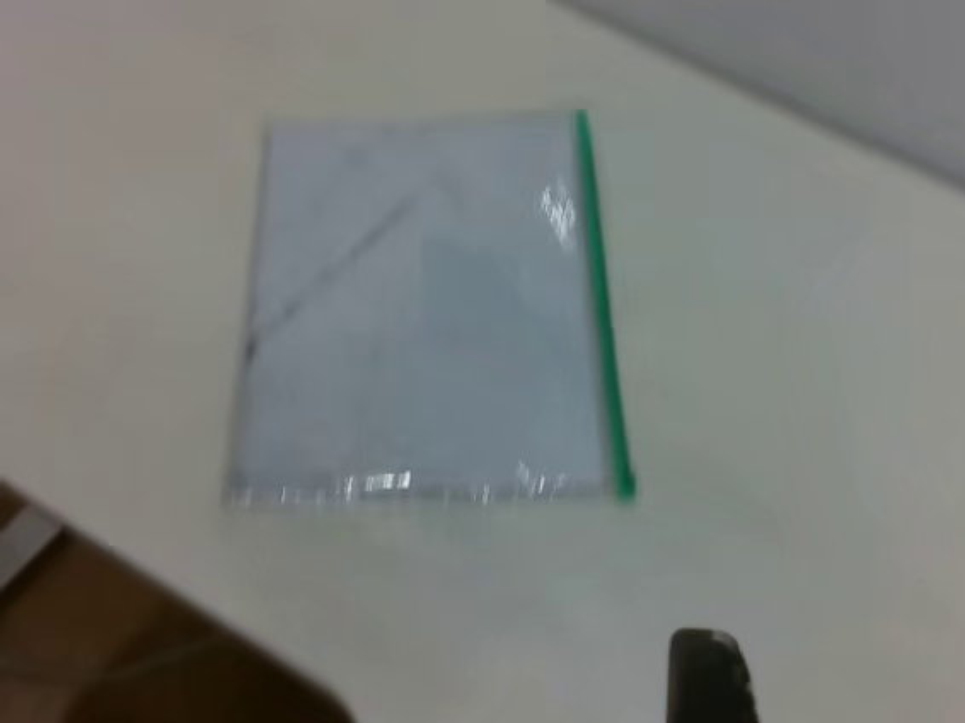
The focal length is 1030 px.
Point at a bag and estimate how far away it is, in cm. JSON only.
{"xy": [428, 307], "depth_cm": 67.5}
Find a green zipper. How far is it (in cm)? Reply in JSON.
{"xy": [600, 307], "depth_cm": 69.1}
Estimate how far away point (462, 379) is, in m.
0.65
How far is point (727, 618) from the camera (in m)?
0.58
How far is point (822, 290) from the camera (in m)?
0.72
